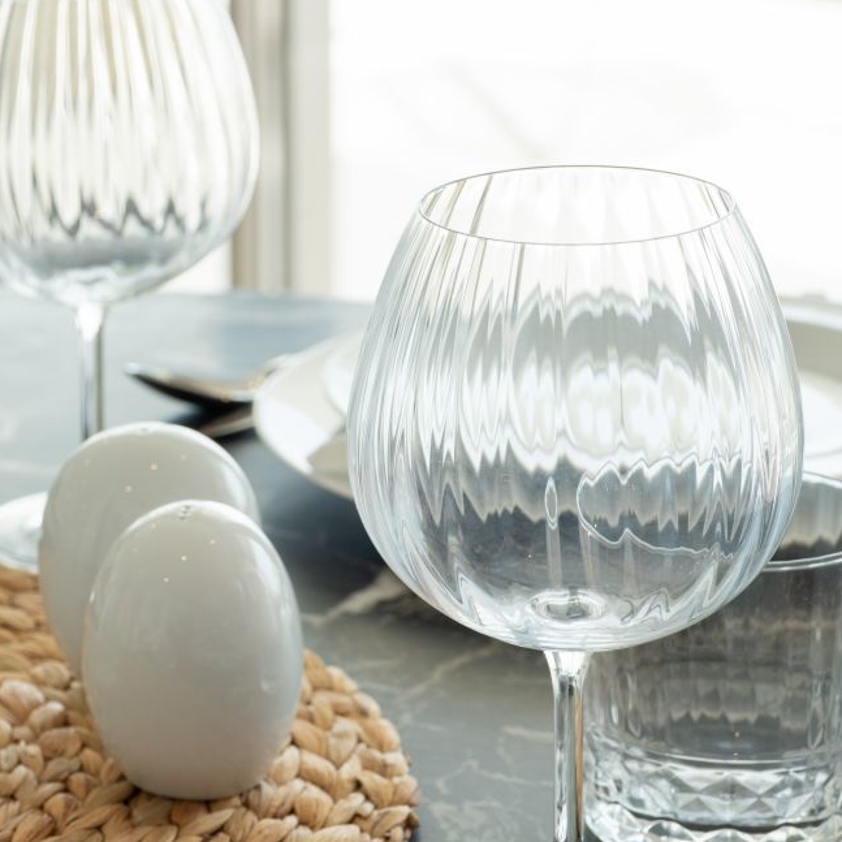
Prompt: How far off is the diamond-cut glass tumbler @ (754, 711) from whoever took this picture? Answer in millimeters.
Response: Depth: 822 mm.

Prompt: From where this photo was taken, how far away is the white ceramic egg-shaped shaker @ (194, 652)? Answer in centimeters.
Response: Maybe 83.5 cm.

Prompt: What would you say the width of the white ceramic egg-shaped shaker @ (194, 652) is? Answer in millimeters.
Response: Around 57 mm across.

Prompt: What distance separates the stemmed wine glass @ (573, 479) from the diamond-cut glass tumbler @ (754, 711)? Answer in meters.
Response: That's roughly 0.130 m.

